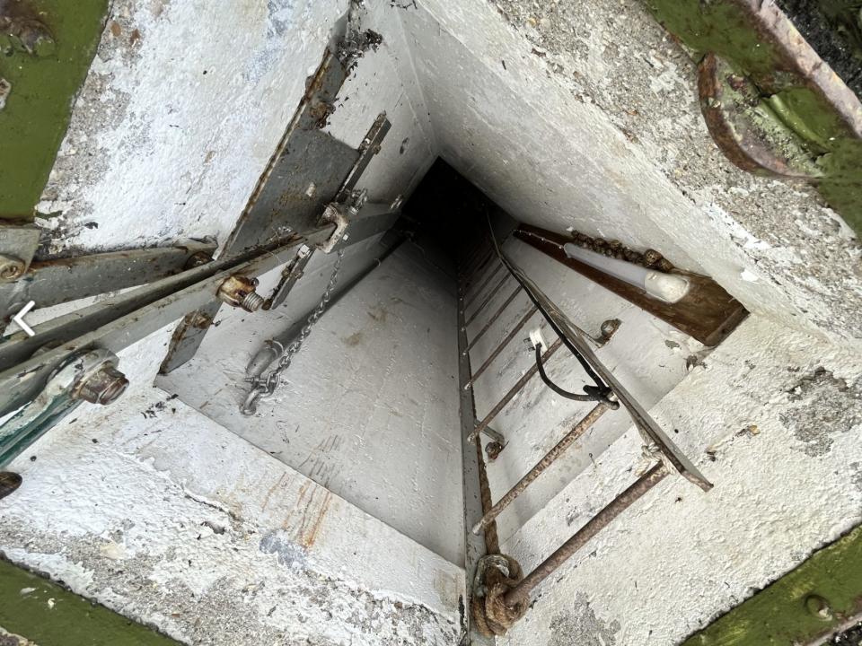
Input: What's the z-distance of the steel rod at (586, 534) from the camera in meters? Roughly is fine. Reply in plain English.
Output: The steel rod at (586, 534) has a depth from the camera of 0.86 m.
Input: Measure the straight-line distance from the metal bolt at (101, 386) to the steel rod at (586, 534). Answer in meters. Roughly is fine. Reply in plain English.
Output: Measured point to point, the metal bolt at (101, 386) and the steel rod at (586, 534) are 0.69 m apart.
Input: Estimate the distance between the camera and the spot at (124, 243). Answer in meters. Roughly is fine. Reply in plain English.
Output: The camera depth at the spot at (124, 243) is 0.82 m.
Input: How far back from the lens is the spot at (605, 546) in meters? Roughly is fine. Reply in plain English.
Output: Along the camera's viewing axis, the spot at (605, 546) is 0.95 m out.
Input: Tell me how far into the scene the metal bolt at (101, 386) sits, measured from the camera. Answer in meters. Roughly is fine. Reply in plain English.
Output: Seen from the camera, the metal bolt at (101, 386) lies at a depth of 0.67 m.
